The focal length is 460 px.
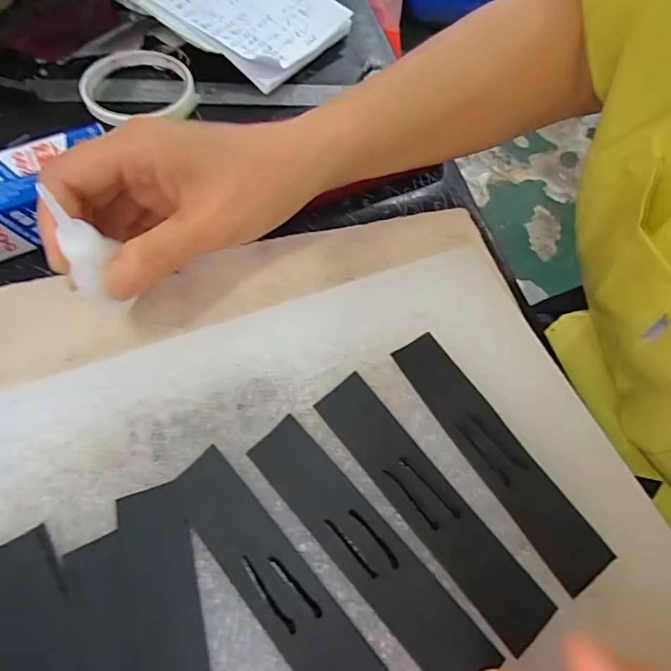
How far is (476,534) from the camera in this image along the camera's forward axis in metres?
0.193

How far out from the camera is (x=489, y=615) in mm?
178

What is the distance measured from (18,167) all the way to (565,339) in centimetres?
41.3

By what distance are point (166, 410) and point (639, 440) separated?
0.259 m

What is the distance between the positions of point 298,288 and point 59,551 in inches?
6.63

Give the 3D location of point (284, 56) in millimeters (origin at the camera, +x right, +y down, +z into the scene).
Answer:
(-44, -241, 400)

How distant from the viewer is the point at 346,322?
0.240m

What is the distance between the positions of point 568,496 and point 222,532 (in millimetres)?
148

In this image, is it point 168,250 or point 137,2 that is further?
point 137,2

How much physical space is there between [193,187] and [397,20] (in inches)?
22.89

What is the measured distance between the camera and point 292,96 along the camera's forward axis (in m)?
0.400

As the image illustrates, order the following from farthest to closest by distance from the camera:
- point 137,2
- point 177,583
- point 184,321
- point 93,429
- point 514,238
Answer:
point 514,238 > point 137,2 > point 184,321 > point 93,429 > point 177,583

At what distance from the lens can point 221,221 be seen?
210 millimetres

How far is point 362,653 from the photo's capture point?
171 millimetres

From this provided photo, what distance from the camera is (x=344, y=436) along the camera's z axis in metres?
0.210

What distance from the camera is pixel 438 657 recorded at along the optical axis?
6.77 inches

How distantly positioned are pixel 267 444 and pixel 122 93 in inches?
13.41

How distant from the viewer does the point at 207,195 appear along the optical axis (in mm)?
204

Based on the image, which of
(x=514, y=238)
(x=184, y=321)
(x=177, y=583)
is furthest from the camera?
(x=514, y=238)

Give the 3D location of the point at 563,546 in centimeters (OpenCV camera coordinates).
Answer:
(9.5, 8.8, 19.3)

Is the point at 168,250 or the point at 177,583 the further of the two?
the point at 168,250

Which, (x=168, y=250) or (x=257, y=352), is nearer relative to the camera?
(x=168, y=250)

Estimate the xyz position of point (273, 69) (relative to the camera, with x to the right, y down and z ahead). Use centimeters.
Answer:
(-5.3, -22.4, 39.1)
